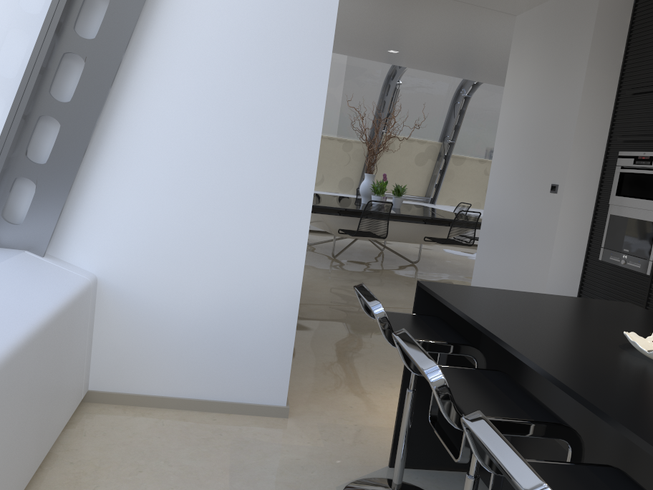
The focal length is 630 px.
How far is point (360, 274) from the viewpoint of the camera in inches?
303

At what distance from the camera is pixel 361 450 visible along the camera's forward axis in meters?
2.98

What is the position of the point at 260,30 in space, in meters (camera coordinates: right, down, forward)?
(-0.31, -0.99, 2.93)

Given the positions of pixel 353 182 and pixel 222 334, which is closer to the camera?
pixel 222 334

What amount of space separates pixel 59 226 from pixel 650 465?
2543 millimetres

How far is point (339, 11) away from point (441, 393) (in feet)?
19.8

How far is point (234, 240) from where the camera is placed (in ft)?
10.1

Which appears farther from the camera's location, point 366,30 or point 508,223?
point 366,30

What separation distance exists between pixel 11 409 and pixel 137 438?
924 mm

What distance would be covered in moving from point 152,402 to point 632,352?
7.16 feet

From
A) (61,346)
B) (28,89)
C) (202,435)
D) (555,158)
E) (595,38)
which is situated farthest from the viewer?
(555,158)

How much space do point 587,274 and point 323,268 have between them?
3.49 m

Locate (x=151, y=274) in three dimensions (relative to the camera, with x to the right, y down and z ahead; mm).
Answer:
(-842, 143, 3038)

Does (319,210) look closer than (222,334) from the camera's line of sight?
No

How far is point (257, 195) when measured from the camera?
10.00 feet

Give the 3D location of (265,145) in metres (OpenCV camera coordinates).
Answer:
(-0.29, -0.47, 3.01)

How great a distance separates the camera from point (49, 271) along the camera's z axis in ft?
8.94

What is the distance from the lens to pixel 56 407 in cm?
249

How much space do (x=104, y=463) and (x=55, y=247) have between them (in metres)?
1.04

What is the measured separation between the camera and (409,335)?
1.81m

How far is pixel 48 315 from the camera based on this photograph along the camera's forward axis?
2.28 metres

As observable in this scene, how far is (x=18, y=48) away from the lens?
246 cm

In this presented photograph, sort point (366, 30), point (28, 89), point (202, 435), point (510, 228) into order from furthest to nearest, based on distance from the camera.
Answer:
point (366, 30) → point (510, 228) → point (202, 435) → point (28, 89)
